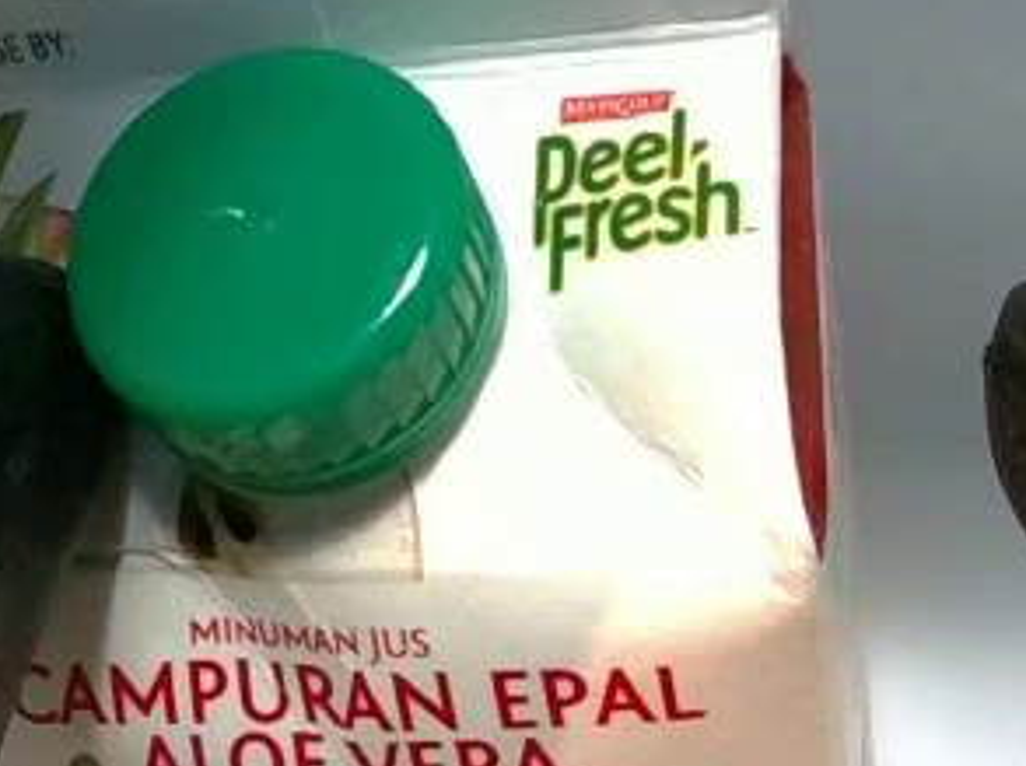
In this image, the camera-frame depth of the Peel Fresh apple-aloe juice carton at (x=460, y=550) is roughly 8.7 centimeters.
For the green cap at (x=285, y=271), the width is 2.5 centimeters.
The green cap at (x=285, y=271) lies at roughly 8.2 centimeters from the camera.
